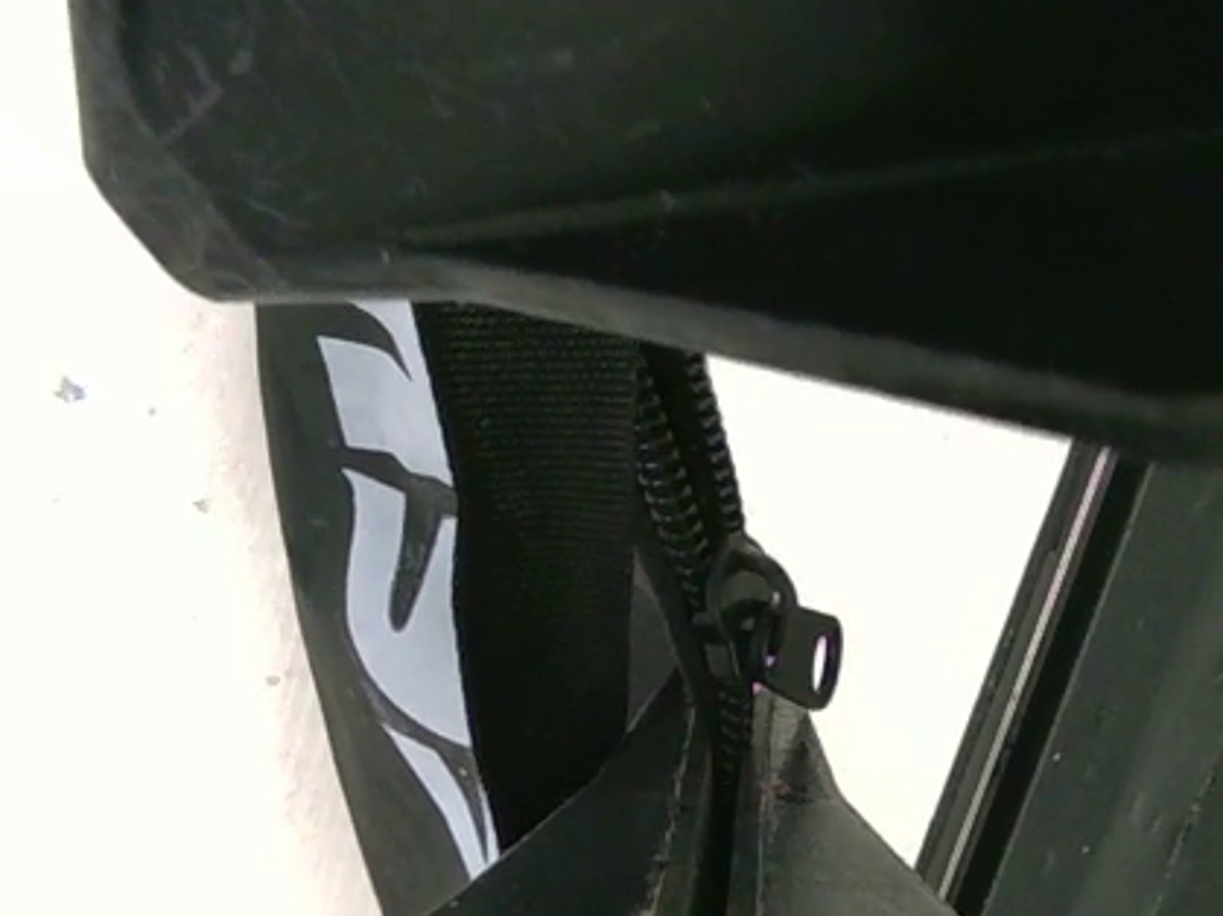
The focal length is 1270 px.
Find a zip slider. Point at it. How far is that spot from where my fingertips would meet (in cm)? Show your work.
Where the fingertips would meet: pixel (737, 705), depth ≈ 14.9 cm
Zip slider: pixel (774, 640), depth ≈ 13.8 cm
Forward = object depth - fingertip depth = 13.8 - 14.9 = -1.1 cm
Right of the fingertips ≈ 0.4 cm
Down from the fingertips ≈ -0.8 cm
Straight-line distance = √(forward² + right² + down²) = √((-1.1)² + 0.4² + (-0.8)²) = 1.4 cm
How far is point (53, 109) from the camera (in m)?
0.220
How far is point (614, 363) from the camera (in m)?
0.123
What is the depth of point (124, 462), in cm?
24.0
